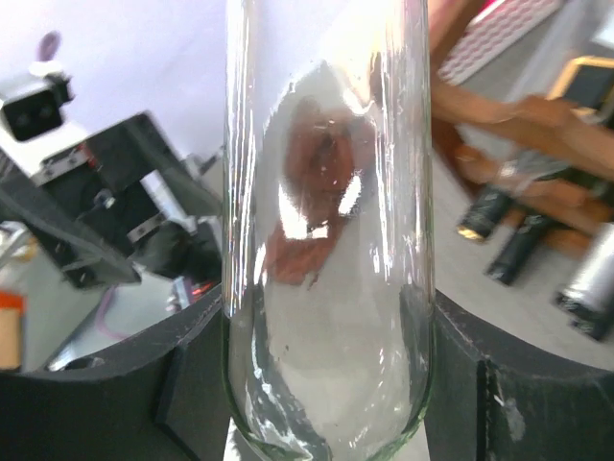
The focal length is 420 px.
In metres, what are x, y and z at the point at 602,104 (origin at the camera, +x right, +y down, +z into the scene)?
(0.214, -0.091, 0.285)

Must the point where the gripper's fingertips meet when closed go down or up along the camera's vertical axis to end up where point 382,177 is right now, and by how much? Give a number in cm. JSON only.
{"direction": "up", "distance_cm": 3.3}

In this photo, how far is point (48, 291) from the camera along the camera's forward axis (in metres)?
1.102

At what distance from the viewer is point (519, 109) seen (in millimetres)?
227

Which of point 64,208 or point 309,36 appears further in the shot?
point 64,208

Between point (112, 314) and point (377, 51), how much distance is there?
0.918 meters

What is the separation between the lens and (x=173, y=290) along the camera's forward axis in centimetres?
79.3

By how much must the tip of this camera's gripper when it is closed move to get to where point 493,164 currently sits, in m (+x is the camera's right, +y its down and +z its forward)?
(0.151, -0.075, 0.192)

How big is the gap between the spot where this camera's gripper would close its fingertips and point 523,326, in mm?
354

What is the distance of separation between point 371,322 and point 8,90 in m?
0.341

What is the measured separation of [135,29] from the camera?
72.8 centimetres

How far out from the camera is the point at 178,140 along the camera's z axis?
90.7cm

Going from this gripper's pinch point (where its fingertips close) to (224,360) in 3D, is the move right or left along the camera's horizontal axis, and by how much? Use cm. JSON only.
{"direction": "left", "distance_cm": 2.8}

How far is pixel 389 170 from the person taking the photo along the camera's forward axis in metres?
0.099

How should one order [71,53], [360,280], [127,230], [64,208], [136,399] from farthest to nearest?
1. [71,53]
2. [127,230]
3. [64,208]
4. [360,280]
5. [136,399]

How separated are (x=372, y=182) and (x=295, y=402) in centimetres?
5.4

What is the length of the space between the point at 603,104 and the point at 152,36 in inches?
28.10

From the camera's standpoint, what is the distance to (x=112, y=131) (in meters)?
0.360

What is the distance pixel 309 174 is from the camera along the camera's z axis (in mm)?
97

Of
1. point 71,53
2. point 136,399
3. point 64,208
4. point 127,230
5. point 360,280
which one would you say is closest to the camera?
point 136,399

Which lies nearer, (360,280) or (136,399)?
(136,399)

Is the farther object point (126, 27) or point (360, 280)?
point (126, 27)

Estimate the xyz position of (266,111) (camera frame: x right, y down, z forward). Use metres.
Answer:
(-0.010, -0.028, 0.101)

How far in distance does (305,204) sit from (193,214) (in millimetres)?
299

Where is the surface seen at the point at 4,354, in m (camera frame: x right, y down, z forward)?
(-1.745, 0.720, 2.489)

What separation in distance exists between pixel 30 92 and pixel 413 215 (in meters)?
0.333

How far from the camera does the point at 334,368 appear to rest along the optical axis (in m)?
0.093
